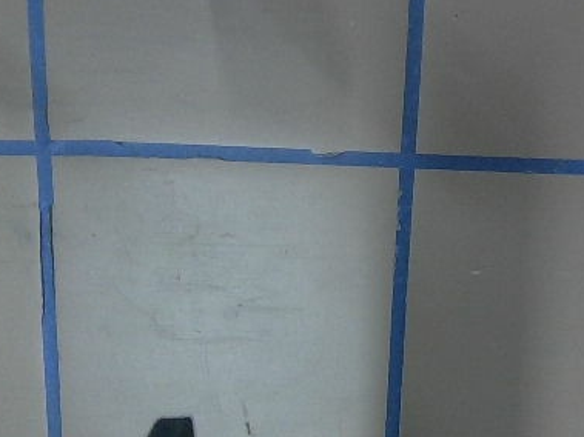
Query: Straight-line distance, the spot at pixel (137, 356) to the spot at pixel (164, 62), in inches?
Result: ~7.9 inches
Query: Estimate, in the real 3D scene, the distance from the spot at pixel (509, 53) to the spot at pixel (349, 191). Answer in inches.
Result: ~5.3 inches
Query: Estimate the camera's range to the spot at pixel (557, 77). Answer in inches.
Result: ~17.9 inches
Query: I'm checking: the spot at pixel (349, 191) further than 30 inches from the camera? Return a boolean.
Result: False
